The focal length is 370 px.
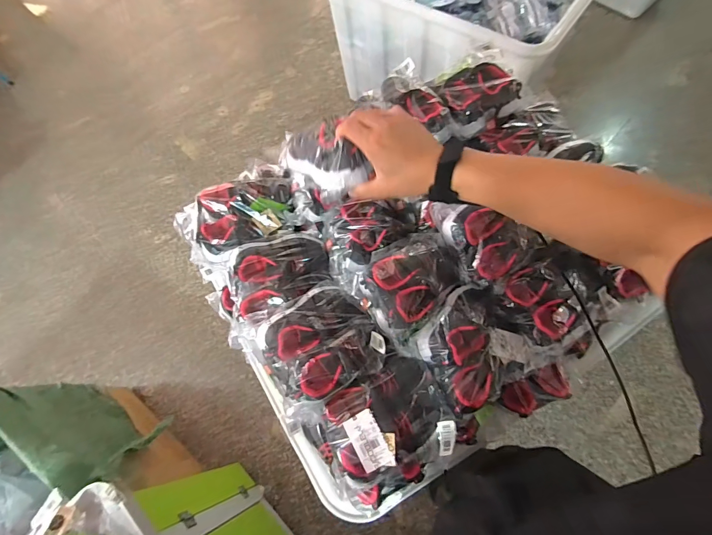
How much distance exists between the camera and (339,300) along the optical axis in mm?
664

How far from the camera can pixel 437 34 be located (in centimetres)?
129.2

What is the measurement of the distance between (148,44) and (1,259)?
149.0 cm

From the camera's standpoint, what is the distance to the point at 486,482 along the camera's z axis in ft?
1.594

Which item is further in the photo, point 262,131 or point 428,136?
point 262,131

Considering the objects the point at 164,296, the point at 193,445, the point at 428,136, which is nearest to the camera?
the point at 428,136

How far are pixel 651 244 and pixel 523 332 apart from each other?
37.9 centimetres

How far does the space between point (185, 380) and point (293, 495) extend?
23.69 inches

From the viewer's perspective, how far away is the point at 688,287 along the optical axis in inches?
10.60

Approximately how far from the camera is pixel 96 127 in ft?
6.920

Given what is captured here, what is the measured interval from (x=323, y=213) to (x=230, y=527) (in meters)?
0.992

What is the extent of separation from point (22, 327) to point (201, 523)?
1378 mm

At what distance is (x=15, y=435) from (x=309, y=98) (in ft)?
5.953

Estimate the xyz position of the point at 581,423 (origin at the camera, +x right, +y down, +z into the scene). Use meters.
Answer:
(0.853, 0.591, 1.388)

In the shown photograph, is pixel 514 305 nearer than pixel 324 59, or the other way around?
pixel 514 305

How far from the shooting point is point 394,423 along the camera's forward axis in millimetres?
557

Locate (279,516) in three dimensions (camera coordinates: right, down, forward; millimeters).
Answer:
(-261, 844, 1246)

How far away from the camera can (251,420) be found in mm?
1417

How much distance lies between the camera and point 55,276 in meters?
1.675

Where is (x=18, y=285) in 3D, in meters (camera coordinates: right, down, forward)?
(-1.538, 0.080, 1.673)

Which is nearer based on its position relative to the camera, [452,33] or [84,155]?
[452,33]

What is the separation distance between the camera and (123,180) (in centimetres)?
189.7

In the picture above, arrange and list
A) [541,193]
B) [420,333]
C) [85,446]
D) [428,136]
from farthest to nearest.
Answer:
[85,446]
[420,333]
[428,136]
[541,193]
